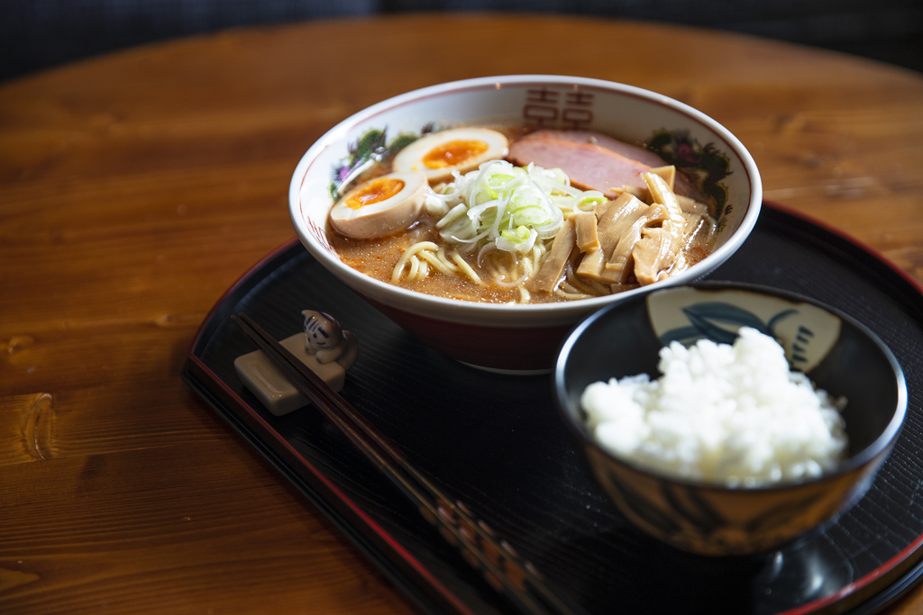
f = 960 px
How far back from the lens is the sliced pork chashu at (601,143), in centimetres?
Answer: 48.1
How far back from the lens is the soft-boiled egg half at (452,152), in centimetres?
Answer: 47.9
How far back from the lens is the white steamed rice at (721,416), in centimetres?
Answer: 31.1
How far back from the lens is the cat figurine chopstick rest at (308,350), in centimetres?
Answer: 40.3
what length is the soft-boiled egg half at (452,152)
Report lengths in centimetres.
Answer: 5.9
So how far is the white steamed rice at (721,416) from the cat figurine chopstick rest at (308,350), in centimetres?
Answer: 17.5
